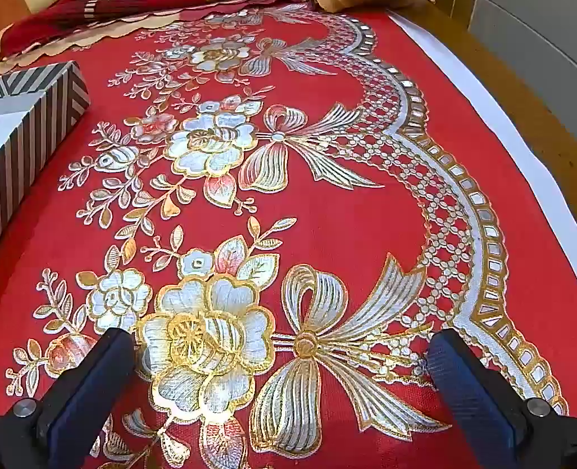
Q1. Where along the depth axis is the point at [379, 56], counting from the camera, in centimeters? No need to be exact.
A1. 24 cm

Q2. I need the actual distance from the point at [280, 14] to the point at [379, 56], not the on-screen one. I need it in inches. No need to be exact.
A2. 5 in

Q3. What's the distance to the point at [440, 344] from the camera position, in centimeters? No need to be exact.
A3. 10 cm

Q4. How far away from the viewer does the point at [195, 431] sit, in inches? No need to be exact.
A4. 4 in

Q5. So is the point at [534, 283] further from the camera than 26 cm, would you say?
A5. no

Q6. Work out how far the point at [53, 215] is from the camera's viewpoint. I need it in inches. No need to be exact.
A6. 6 in

